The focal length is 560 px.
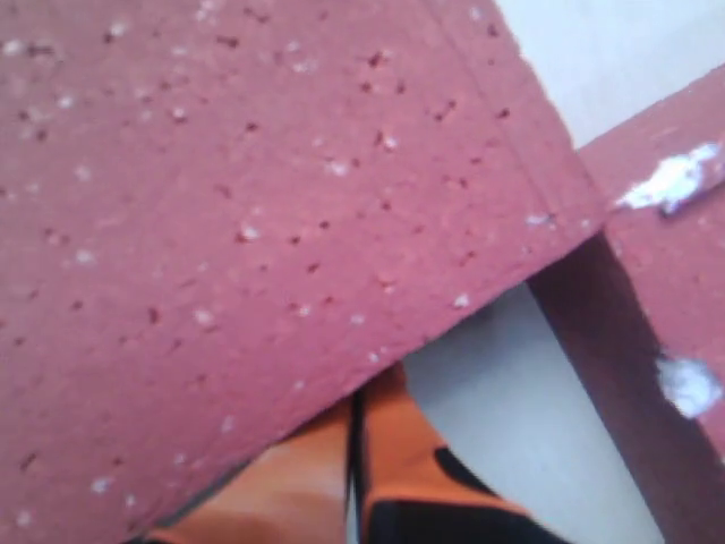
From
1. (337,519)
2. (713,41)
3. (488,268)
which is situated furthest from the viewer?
(713,41)

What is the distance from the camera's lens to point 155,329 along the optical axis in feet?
0.249

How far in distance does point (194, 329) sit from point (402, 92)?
0.043 meters

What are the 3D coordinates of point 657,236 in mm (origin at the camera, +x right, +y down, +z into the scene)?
(52, -2, 100)

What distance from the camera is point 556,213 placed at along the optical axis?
86 millimetres

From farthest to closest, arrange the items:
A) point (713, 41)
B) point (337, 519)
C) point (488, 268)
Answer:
point (713, 41) → point (488, 268) → point (337, 519)

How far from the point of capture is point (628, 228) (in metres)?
0.098

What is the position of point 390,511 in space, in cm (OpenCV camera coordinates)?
(0.3, 3.0, 6.5)

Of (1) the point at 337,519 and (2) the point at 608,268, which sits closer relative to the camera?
(1) the point at 337,519

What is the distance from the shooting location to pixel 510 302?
149mm

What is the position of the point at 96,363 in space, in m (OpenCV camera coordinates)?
(-0.035, 0.015, 0.076)

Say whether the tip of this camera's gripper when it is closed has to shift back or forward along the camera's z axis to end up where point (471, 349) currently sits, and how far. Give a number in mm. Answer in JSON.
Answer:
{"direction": "forward", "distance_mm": 29}

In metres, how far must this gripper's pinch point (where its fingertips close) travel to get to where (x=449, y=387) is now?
0.038

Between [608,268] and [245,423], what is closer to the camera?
[245,423]

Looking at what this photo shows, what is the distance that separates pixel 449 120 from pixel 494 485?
11.5 centimetres

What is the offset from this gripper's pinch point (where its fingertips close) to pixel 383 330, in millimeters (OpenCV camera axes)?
(4, -20, -37)

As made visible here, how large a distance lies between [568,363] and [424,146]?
0.328ft

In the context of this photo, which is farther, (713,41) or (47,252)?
(713,41)

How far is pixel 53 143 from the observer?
0.068 meters

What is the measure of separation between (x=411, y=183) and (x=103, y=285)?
4.3 cm

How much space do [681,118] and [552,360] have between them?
0.070 m

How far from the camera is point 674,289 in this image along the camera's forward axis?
101 mm

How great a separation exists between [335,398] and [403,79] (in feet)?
0.155

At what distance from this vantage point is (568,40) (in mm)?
144

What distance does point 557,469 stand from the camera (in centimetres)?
15.7

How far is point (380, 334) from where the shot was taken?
0.273 ft

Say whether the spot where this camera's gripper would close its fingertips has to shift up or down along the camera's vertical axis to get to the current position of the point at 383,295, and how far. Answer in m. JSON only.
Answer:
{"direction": "up", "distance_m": 0.025}
